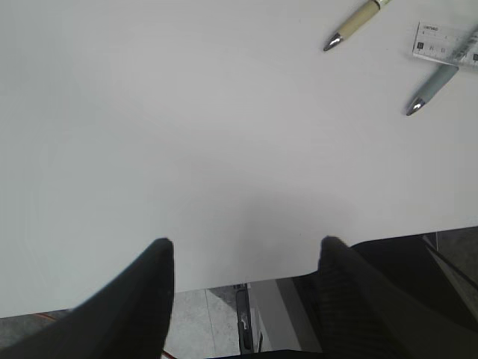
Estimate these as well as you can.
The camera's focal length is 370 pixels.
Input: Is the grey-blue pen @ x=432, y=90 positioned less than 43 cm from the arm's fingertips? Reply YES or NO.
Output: YES
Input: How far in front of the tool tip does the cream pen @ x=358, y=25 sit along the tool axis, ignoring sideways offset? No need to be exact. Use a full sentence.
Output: To be level with the cream pen @ x=358, y=25, the gripper must still advance 23 cm.
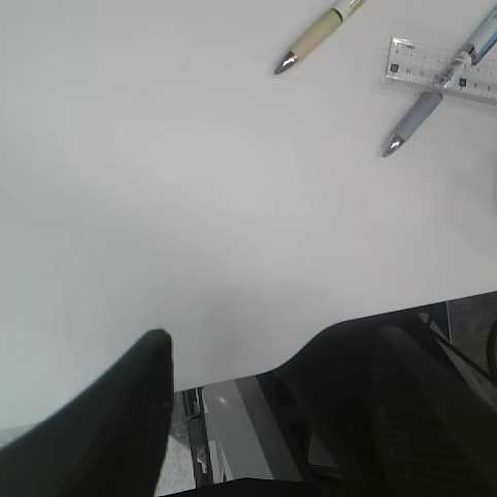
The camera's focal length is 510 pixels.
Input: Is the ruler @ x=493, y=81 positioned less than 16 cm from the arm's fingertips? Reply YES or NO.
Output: NO
